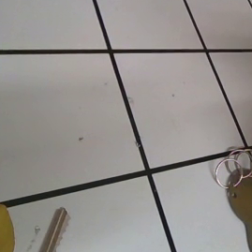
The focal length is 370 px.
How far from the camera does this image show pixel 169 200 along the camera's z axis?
261 millimetres

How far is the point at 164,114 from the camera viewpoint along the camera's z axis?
29.0 centimetres

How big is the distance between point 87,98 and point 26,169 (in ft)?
0.215

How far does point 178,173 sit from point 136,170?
0.034 m

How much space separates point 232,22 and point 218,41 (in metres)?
0.039

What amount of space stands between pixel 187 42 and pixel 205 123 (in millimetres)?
83

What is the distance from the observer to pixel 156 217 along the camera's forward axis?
0.826 feet

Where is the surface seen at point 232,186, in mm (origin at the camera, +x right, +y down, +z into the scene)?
(83, 47, 286)

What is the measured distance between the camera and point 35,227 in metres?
0.222

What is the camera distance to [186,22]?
0.345 m

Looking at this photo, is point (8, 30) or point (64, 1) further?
point (64, 1)

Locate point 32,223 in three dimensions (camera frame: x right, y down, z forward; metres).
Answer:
(-0.051, 0.054, 0.222)

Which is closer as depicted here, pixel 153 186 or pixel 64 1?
pixel 153 186

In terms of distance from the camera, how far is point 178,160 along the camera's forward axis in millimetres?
277

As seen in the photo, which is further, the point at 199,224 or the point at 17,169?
the point at 199,224

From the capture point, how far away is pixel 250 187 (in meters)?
0.293

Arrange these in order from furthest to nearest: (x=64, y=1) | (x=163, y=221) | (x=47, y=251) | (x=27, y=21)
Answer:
1. (x=64, y=1)
2. (x=27, y=21)
3. (x=163, y=221)
4. (x=47, y=251)

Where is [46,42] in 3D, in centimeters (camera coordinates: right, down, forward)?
(-5.7, -6.1, 27.4)

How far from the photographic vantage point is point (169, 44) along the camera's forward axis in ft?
1.065

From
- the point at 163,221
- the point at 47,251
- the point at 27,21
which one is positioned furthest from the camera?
the point at 27,21

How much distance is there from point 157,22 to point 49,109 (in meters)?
0.136

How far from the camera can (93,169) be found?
0.249 m

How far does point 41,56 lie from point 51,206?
0.104 meters
